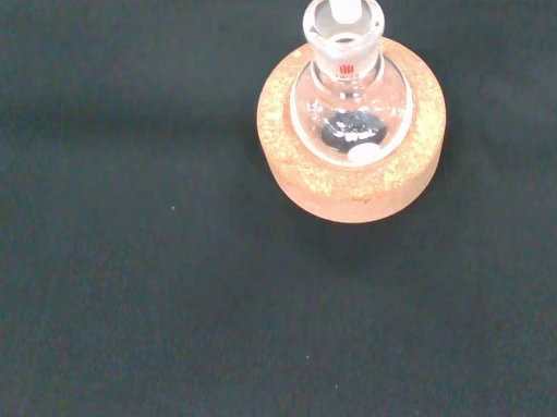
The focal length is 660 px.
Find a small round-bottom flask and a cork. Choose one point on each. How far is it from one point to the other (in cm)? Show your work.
Small round-bottom flask: pixel (352, 106), depth ≈ 25.4 cm
Cork: pixel (362, 194), depth ≈ 26.2 cm
Difference in the image plane ≈ 3.5 cm
Depth difference = 26.2 - 25.4 = 0.8 cm
Total distance = √(difference in the image plane² + depth difference²) = √(3.5² + 0.8²) = 3.6 cm
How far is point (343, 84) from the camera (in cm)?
24.2
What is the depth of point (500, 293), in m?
0.272
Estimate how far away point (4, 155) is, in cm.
30.3
